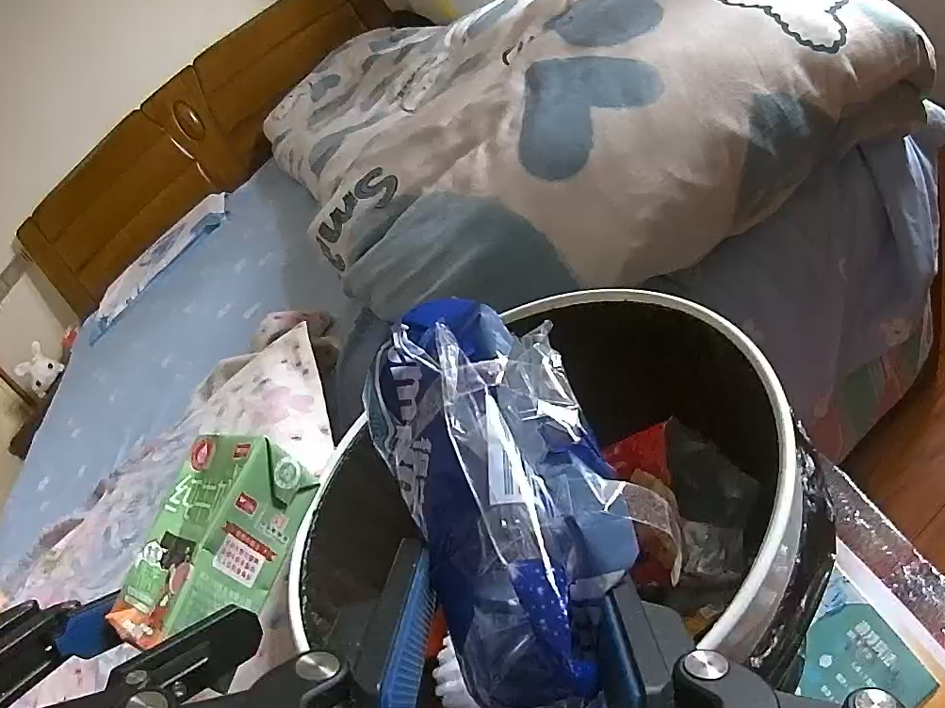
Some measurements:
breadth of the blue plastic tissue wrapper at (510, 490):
40 millimetres
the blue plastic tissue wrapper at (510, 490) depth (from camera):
109 millimetres
